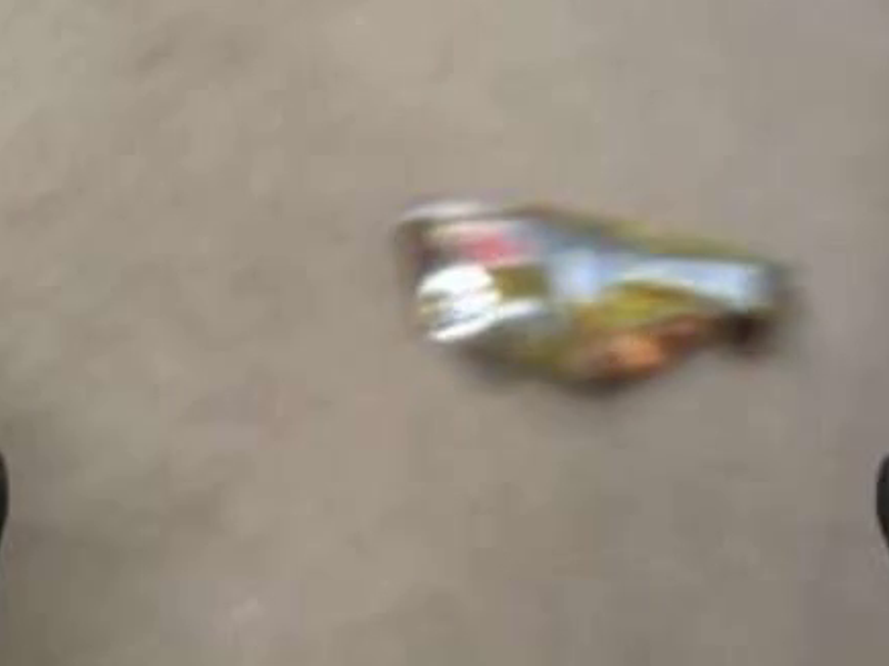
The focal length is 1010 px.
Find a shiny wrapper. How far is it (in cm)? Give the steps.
Position in the image: (593, 293)
Edge pixels: (404, 258), (756, 340)
Apparent span = sqrt((756 - 404)**2 + (340 - 258)**2) = 361 px
Actual span ~ 19.1 cm
Distance from the camera = focal length * actual span / apparent span = 1010 * 19.1 / 361 = 53.4 cm
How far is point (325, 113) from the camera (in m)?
0.53
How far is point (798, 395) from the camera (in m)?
0.53
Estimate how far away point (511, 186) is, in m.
0.54
